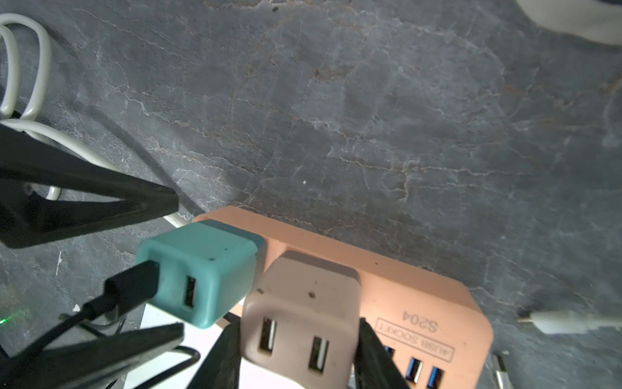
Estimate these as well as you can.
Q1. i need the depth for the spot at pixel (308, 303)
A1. Estimated at 8.6 cm.

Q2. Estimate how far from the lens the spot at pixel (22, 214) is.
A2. 10.0 cm, roughly.

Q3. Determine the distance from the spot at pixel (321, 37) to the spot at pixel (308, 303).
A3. They're about 13.3 cm apart.

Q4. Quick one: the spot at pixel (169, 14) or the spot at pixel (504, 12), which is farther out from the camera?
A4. The spot at pixel (169, 14) is further.

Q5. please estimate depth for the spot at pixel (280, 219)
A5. That's 16.3 cm.

